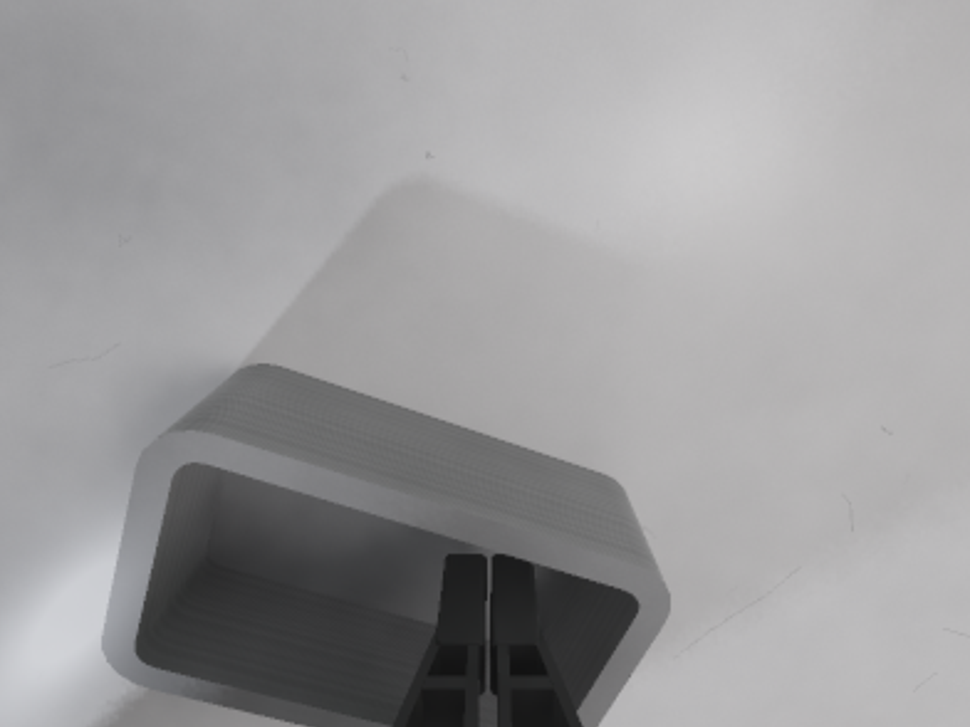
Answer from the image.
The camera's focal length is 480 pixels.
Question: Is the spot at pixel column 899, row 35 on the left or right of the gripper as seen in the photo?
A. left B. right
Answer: B

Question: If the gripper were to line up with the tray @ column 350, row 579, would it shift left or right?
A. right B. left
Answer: B

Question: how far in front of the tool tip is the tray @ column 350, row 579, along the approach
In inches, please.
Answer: 0.7 in

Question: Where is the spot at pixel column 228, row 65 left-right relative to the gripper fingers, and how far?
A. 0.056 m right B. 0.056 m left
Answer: B

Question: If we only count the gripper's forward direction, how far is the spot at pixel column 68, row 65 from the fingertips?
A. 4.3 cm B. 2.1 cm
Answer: B

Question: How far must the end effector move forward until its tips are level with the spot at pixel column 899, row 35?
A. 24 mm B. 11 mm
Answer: A

